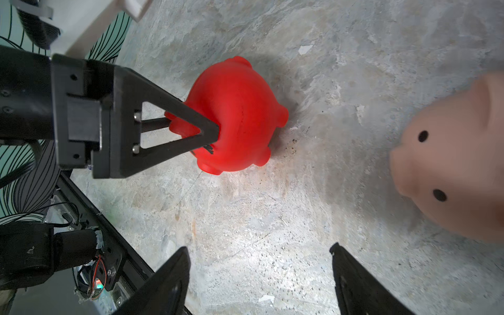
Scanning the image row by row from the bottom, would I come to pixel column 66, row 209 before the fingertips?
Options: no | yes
no
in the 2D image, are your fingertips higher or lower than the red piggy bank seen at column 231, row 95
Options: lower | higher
lower
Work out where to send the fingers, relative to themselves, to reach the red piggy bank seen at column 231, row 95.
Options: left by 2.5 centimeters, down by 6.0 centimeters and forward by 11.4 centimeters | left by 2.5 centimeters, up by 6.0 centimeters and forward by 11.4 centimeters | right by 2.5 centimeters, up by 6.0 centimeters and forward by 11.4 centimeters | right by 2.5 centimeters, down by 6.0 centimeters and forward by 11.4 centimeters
left by 2.5 centimeters, up by 6.0 centimeters and forward by 11.4 centimeters
